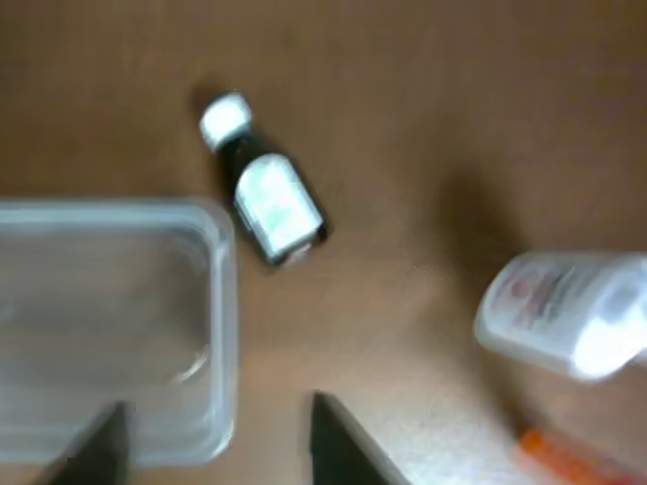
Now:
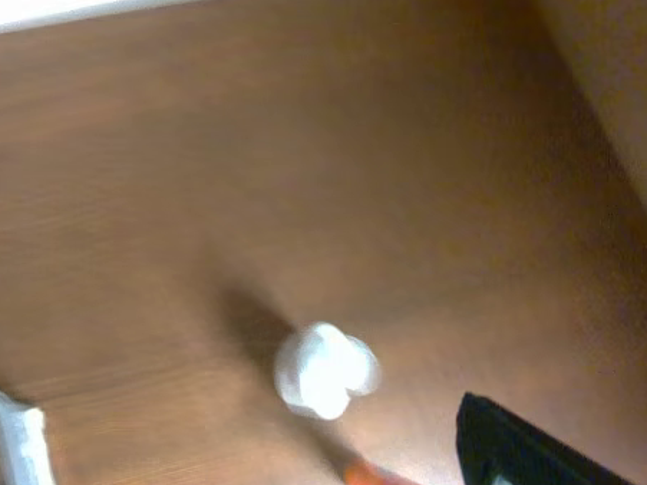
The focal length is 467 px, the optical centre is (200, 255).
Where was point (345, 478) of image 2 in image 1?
[524, 438]
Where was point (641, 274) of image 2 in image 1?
out of view
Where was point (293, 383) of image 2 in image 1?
[534, 318]
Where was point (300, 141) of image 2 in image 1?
out of view
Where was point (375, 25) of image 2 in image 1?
out of view
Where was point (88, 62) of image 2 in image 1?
out of view
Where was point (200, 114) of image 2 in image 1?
out of view
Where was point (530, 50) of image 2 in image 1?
out of view
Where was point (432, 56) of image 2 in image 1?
out of view
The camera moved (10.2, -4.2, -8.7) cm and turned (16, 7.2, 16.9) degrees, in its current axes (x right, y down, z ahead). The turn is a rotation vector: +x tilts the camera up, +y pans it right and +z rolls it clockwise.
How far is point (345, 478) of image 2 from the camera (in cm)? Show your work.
Match in image 1: (524, 438)
Lens distortion: small
With the camera's turn undone = (524, 438) rotated by (-16, -7.2, -16.9) degrees = (536, 478)
Parallax in x = 536 - 345 = 191 px
Pixels from centre = 536 - 200 = 336 px
Depth = (focal length × move right - pixels from centre × move ahead) / parallax = (467 × 10.2 - 336 × (-8.7)) / 191 = (4763.4 - (-2923.2)) / 191 = 7686.6 / 191 = 40.2 cm
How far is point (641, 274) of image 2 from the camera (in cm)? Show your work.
Match in image 1: out of view, so can't triangulate
Depth ≈ 46.6 cm
